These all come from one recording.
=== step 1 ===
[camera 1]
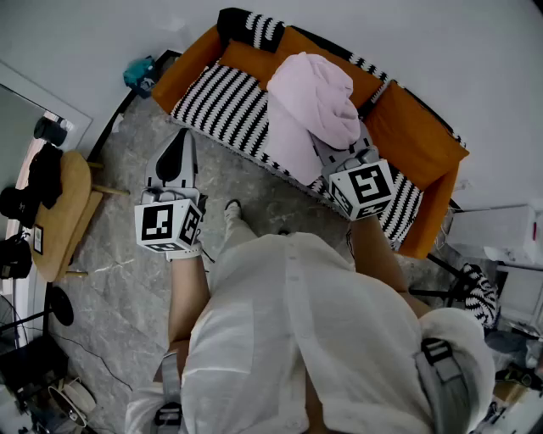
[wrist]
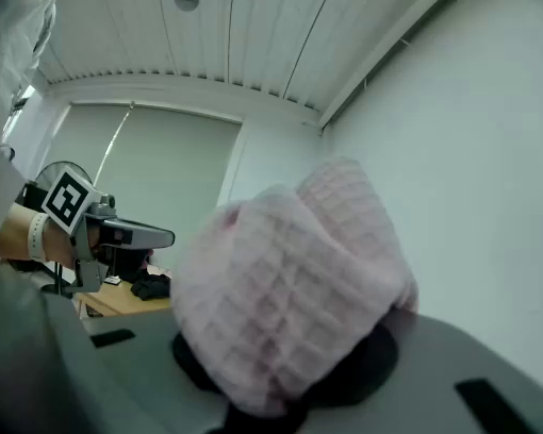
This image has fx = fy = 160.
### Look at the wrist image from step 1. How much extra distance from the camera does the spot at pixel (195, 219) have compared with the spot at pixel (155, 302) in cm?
The spot at pixel (195, 219) sits deeper in the scene than the spot at pixel (155, 302), by 56.1 cm.

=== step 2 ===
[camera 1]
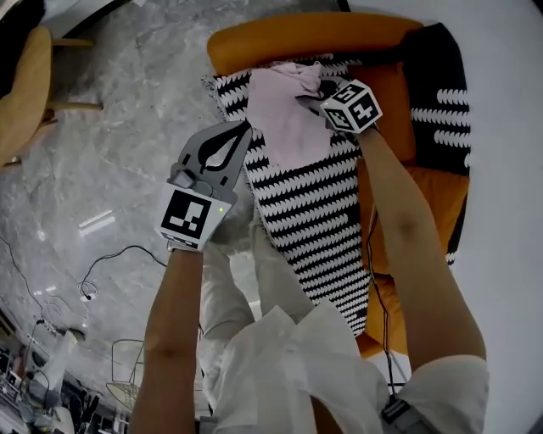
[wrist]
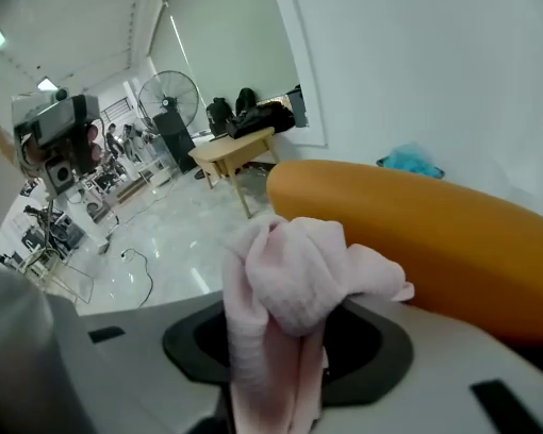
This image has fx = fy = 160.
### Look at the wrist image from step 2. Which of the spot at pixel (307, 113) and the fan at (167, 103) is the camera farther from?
Between the fan at (167, 103) and the spot at pixel (307, 113), the one that lies farther from the camera is the fan at (167, 103).

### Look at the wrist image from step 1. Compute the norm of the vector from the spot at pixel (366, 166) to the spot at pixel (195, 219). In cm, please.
As the crow flies, the spot at pixel (366, 166) to the spot at pixel (195, 219) is 172.9 cm.

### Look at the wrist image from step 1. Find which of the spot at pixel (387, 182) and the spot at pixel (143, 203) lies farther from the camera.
Between the spot at pixel (387, 182) and the spot at pixel (143, 203), the more distant from the lens is the spot at pixel (143, 203).

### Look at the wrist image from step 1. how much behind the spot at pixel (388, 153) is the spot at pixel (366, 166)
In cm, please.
From the camera, the spot at pixel (366, 166) is more distant than the spot at pixel (388, 153) by 20.4 cm.

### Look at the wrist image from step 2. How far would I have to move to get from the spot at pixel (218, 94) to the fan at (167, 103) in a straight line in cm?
The distance of the spot at pixel (218, 94) from the fan at (167, 103) is about 67.9 cm.

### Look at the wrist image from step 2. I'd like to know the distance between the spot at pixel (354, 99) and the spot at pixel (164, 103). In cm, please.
Between the spot at pixel (354, 99) and the spot at pixel (164, 103), the distance is 211.8 cm.

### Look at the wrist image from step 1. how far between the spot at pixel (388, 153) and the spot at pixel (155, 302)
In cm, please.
The distance of the spot at pixel (388, 153) from the spot at pixel (155, 302) is about 210.3 cm.

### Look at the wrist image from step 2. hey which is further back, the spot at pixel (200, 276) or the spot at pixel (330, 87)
Of the pair the spot at pixel (200, 276) and the spot at pixel (330, 87), the one farther out is the spot at pixel (200, 276).

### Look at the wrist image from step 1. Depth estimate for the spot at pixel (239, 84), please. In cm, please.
The spot at pixel (239, 84) lies at roughly 165.7 cm from the camera.

